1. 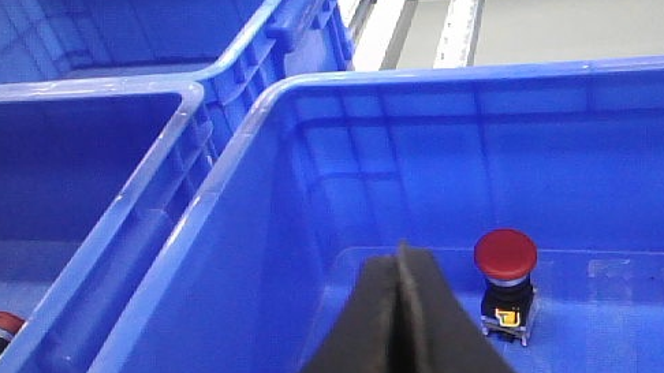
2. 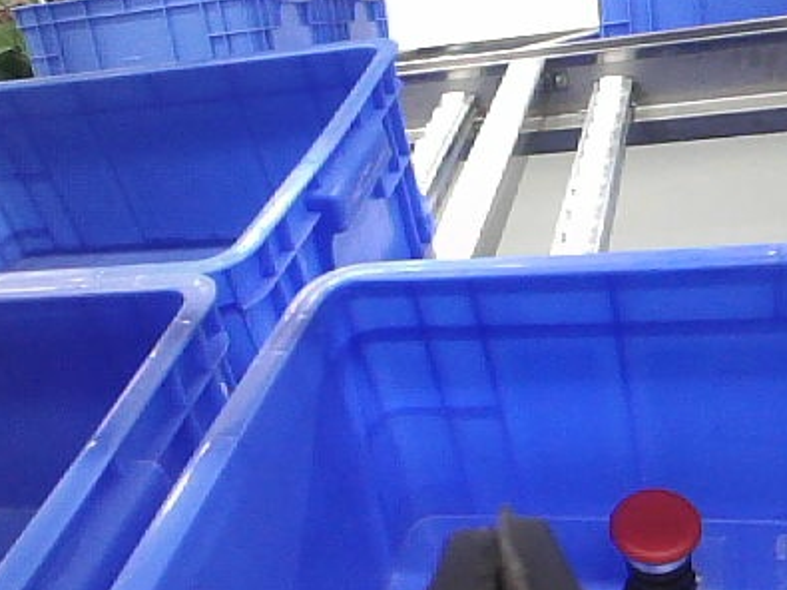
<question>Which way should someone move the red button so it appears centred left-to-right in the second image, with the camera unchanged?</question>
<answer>left</answer>
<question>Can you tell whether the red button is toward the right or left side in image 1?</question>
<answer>right</answer>
